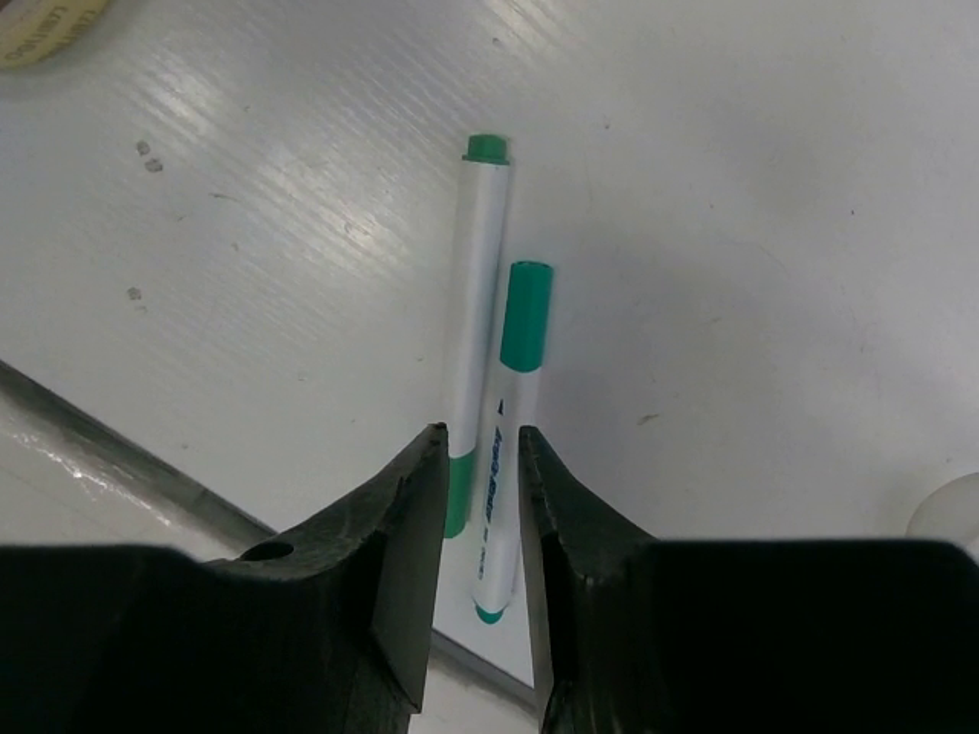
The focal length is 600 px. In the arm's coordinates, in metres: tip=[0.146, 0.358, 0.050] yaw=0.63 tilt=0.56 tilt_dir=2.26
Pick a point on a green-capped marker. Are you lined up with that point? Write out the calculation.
Green-capped marker: at (513, 398)
Where the gripper would land: (490, 387)
Error right in the image ≈ 0.007 m
Error up in the image ≈ -0.003 m
Image right, in the arm's axes = (cos(yaw), sin(yaw)) = (cos(0.63), sin(0.63)) = (0.808, 0.589)
Image up, in the arm's axes = (-sin(yaw), cos(yaw)) = (-0.589, 0.808)
Move = error right * image right + error up * image up = 0.007 * (0.808, 0.589) + (-0.003) * (-0.589, 0.808) = (0.007, 0.002) m
Goal = tip + move = (0.146, 0.358) + (0.007, 0.002) = (0.153, 0.360) m
Length of the move = sqrt(0.007^2 + 0.002^2) = 0.007 m
Lined up (within 0.02 m)? 0.007 < 0.02, so yes
